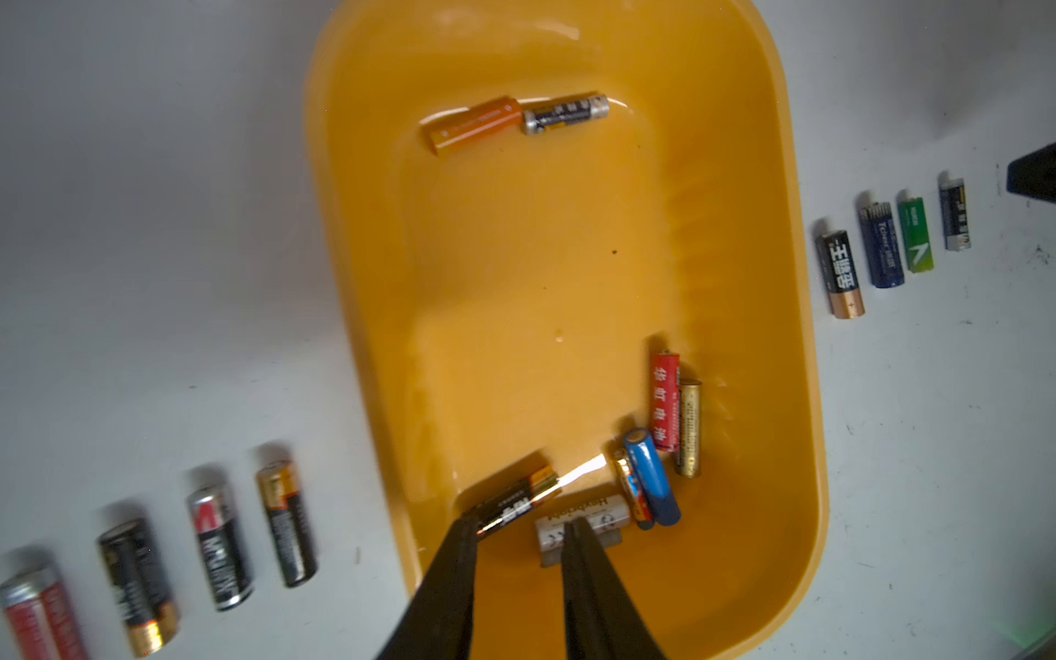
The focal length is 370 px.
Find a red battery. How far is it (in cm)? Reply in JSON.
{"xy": [665, 361], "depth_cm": 18.9}
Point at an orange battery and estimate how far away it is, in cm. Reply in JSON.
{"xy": [493, 115], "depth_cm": 16.6}
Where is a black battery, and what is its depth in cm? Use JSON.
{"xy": [214, 518], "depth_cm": 15.2}
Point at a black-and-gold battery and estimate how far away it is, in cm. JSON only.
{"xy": [126, 544], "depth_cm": 14.6}
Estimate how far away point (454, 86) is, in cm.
16.1
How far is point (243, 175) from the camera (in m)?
0.156
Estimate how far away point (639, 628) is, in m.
0.062
